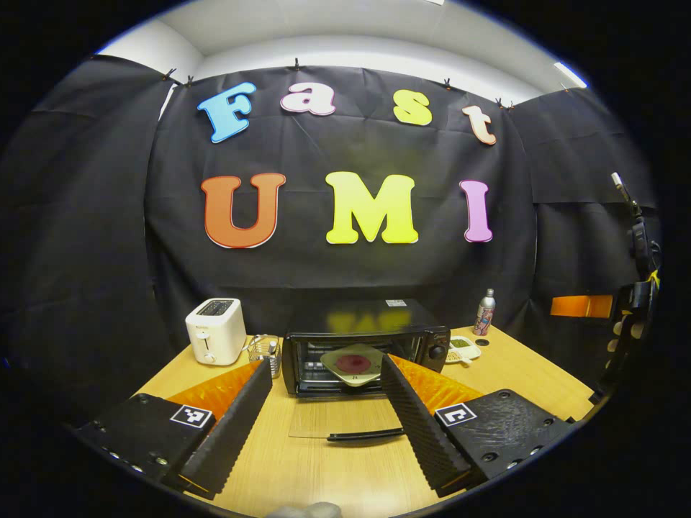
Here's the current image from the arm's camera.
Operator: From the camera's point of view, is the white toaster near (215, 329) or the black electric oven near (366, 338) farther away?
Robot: The white toaster is the farther one.
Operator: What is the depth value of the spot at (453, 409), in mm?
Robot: Somewhere near 68mm.
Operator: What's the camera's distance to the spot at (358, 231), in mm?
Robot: Maybe 785mm.
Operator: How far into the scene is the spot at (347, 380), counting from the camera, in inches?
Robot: Approximately 15.4in.
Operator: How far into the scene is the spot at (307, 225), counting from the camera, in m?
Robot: 0.752m, roughly.
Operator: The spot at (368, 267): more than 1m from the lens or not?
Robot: no
